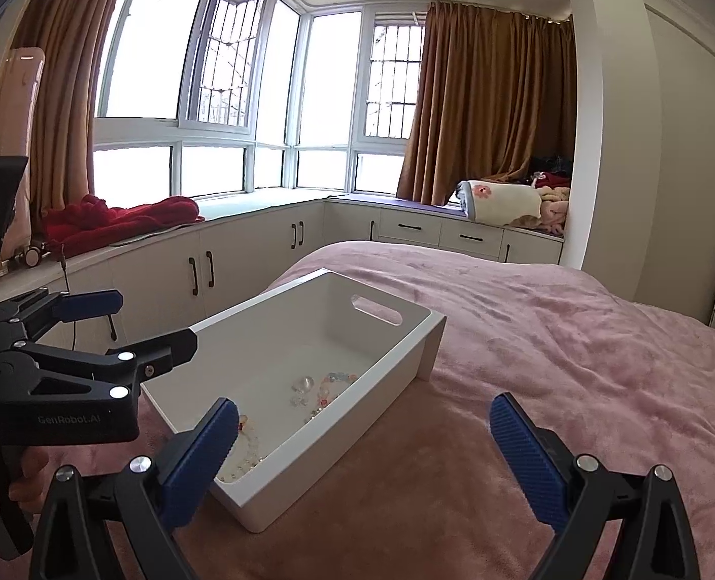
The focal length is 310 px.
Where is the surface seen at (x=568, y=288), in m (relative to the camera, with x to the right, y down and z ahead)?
(0.499, -0.011, 0.618)

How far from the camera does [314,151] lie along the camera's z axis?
2.434m

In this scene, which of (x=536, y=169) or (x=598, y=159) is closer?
(x=598, y=159)

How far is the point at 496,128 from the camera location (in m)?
1.823

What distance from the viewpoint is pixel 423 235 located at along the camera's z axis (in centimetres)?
174.1

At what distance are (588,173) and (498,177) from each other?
2.392ft

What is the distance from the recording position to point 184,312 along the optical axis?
36.24 inches

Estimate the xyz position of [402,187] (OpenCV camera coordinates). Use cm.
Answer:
(31.6, -74.1, 214.8)

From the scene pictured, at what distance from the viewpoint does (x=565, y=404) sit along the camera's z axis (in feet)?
1.067

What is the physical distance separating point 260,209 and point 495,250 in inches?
49.20

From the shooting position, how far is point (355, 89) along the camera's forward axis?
211.8 cm

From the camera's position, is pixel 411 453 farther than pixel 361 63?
No

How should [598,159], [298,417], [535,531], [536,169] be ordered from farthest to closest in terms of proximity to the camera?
1. [536,169]
2. [598,159]
3. [298,417]
4. [535,531]

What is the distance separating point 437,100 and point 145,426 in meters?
2.267

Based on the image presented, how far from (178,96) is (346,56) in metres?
1.513

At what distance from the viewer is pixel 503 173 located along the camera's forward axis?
1866mm

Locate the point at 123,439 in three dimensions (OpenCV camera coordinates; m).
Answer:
(-0.086, 0.052, 0.079)

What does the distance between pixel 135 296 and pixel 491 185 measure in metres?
1.711

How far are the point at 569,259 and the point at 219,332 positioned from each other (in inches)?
66.11

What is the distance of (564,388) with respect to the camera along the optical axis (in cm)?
35.5

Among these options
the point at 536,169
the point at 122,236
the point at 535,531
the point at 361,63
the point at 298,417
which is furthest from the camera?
the point at 361,63

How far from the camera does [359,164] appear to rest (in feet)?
7.732

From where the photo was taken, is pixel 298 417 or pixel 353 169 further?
pixel 353 169
